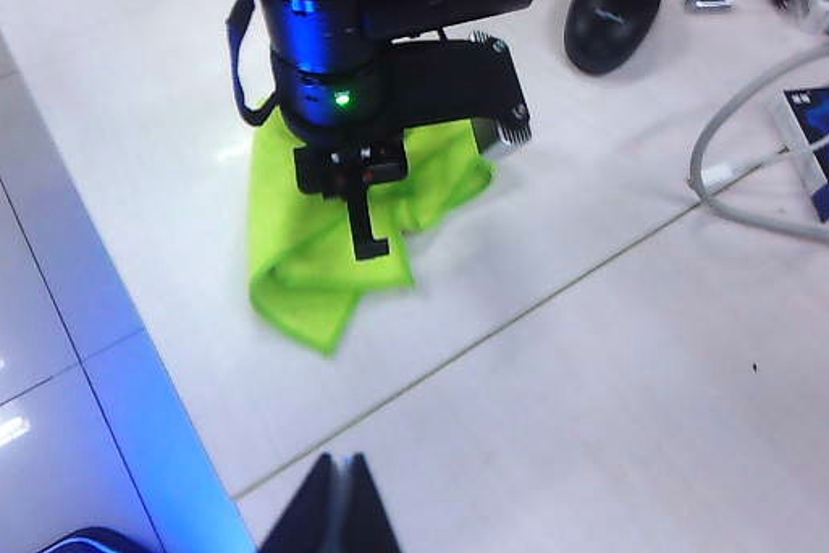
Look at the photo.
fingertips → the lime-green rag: 34 centimetres.
